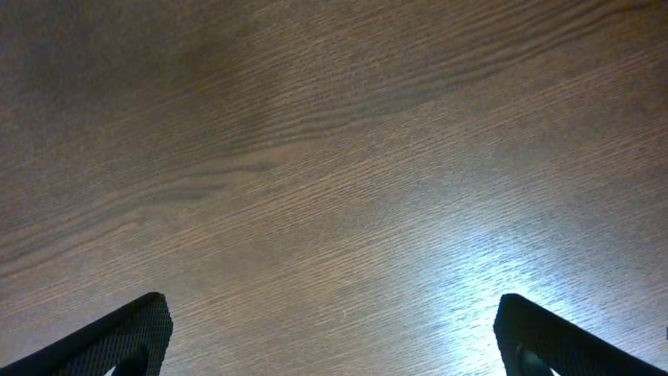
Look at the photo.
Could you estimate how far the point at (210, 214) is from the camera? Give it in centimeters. 23.9 cm
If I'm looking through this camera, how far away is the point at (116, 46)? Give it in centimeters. 22.8 cm
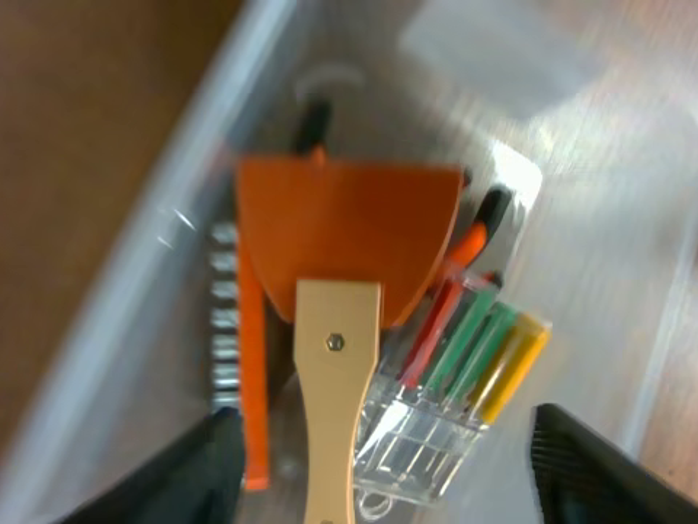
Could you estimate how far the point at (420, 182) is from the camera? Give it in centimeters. 20.1 cm
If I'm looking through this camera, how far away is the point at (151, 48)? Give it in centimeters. 22.6 cm
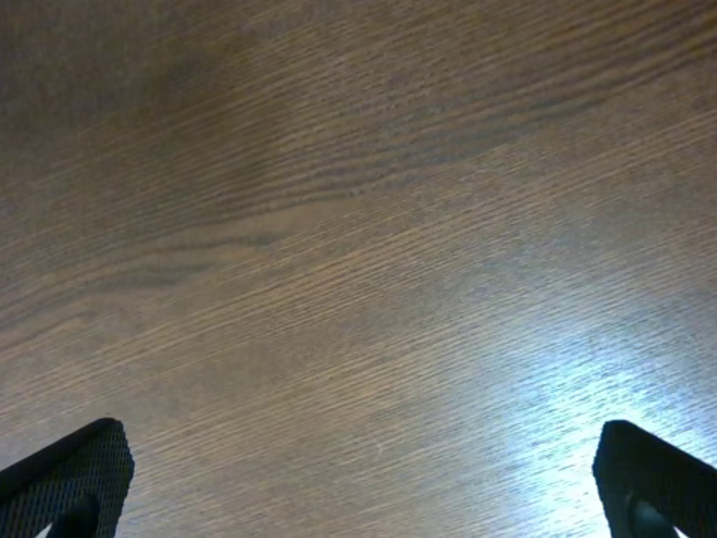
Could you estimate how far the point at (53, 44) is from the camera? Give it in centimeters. 22.7 cm
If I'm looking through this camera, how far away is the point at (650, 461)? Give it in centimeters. 7.7 cm
